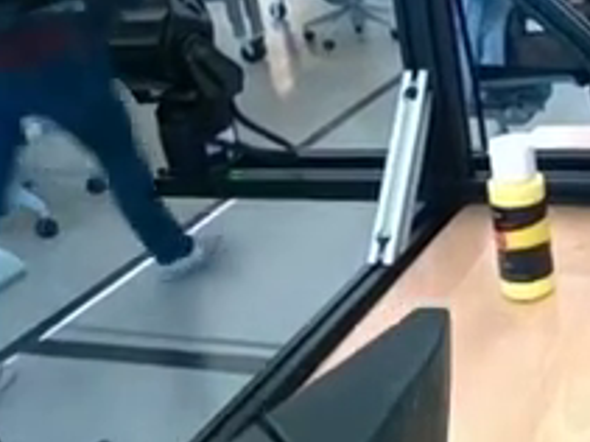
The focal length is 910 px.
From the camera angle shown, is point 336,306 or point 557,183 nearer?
point 336,306

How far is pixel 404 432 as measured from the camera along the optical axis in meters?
0.08

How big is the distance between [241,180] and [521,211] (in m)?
0.35

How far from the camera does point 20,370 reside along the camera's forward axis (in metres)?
2.46

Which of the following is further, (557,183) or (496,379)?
(557,183)

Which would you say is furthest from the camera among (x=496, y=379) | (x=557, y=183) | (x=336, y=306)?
(x=557, y=183)

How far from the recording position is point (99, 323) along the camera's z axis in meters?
2.62

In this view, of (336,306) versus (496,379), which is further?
(336,306)

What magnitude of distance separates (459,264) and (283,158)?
0.835ft

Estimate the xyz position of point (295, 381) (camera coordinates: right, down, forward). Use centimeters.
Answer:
(0.3, 8.9, 52.6)

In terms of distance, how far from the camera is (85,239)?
322.9 centimetres

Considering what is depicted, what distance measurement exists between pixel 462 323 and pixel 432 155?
0.617 feet

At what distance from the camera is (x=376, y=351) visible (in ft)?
0.30

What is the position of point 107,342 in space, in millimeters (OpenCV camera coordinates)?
(-449, 306, 2502)

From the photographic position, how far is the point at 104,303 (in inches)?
107.31

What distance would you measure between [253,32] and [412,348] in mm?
5087

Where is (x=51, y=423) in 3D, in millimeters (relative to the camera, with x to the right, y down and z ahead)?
(-503, 438, 2178)

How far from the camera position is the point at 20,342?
8.499 ft

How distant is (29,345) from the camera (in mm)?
2585

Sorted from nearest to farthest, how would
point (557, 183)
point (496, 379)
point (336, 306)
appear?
point (496, 379) < point (336, 306) < point (557, 183)

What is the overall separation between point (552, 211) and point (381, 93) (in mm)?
3498

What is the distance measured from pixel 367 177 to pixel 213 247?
2.21 metres

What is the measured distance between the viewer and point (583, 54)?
1.995 feet
